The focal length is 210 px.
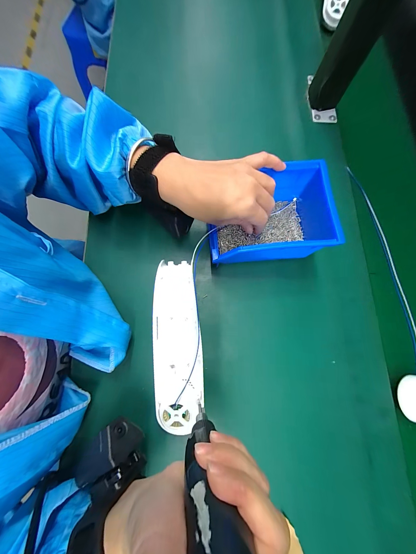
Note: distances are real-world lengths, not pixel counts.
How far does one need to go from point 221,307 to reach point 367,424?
0.216m

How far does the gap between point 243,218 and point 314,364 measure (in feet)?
0.658

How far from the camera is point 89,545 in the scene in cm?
14.1

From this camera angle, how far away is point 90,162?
8.04 inches

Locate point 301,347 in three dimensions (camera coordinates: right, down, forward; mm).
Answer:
(119, 90, 272)

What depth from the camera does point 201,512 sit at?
109 millimetres

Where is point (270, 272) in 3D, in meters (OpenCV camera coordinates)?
(0.085, -0.006, 0.291)

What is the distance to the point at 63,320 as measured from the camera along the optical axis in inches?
7.50

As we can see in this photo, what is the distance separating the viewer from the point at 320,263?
299mm

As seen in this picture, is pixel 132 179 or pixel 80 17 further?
pixel 80 17

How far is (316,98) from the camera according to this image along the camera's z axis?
13.57 inches

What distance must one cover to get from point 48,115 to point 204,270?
235mm

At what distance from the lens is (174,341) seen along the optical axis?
0.241m

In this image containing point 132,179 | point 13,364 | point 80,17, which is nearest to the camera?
point 13,364

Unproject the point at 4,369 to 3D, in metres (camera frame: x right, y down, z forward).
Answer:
(-0.165, 0.075, 0.173)

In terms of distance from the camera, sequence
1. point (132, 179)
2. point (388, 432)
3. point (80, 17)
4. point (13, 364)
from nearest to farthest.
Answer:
point (13, 364), point (132, 179), point (388, 432), point (80, 17)

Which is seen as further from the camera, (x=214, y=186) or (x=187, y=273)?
(x=187, y=273)

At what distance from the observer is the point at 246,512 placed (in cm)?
10.8

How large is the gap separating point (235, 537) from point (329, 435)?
197mm

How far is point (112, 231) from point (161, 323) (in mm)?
157

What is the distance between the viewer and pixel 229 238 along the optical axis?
0.289 meters

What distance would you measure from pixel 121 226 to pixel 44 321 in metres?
0.167

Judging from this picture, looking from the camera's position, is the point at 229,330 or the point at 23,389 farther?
the point at 229,330
